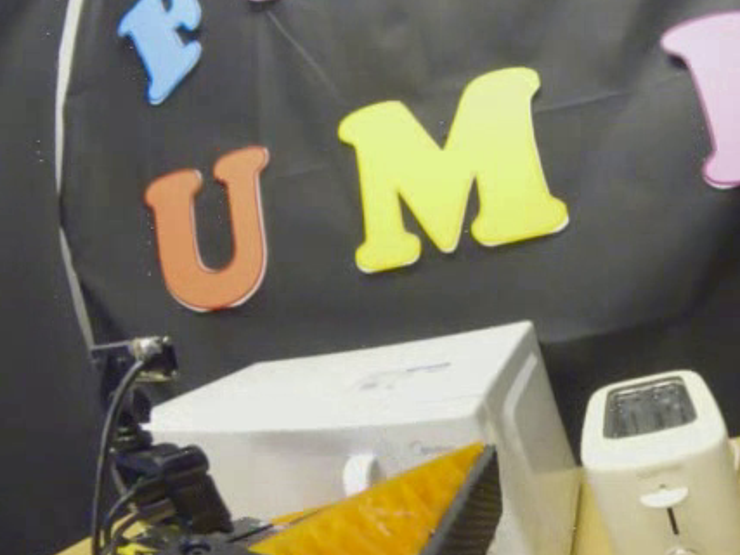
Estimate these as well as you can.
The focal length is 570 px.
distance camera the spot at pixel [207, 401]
64cm
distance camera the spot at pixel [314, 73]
95cm
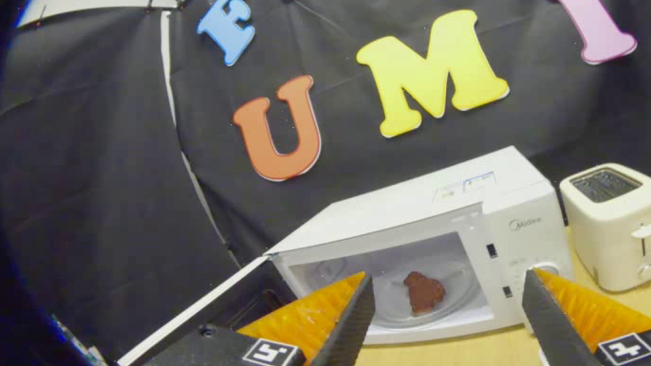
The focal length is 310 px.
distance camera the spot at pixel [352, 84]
80cm
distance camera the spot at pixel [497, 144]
65cm
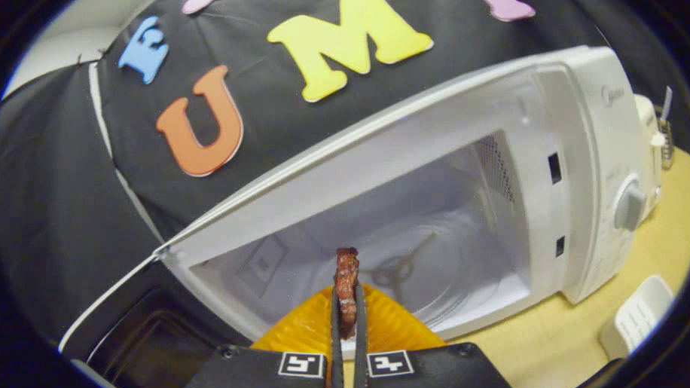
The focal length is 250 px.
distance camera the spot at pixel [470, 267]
25cm
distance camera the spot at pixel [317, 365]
6cm
